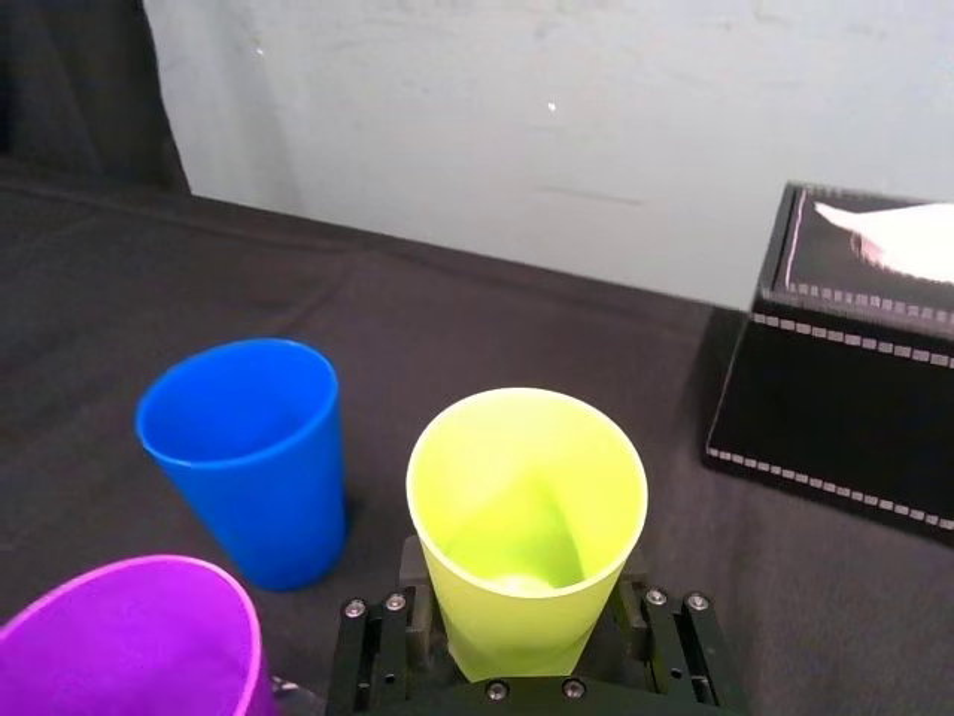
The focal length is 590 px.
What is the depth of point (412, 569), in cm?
16.0
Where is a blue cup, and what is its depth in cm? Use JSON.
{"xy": [240, 424], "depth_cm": 23.2}
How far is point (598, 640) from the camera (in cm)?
21.1
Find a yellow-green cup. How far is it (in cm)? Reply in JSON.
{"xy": [528, 492], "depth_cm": 17.5}
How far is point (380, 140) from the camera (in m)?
0.74
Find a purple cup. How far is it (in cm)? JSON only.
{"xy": [146, 634], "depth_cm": 15.6}
